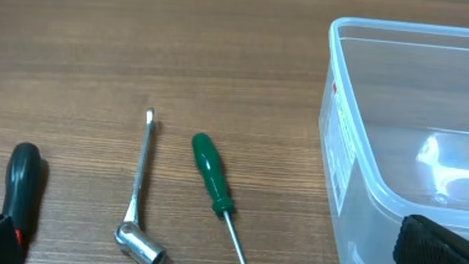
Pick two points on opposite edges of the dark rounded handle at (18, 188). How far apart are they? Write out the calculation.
Actual span ≈ 2.1 cm
Edge pixels: (7, 187), (38, 191)
Span in the image = √((38 - 7)² + (191 - 187)²) = 31 px
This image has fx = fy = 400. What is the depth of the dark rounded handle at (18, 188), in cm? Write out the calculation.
Depth = focal length · actual span / span in the image = 400 · 2.1 / 31 = 27.1 cm
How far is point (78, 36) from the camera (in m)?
0.465
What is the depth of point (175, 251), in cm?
25.9
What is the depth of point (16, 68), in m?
0.408
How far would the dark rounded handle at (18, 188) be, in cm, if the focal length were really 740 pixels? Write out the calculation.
Depth = focal length · actual span / span in the image = 740 · 2.1 / 31 = 50.1 cm
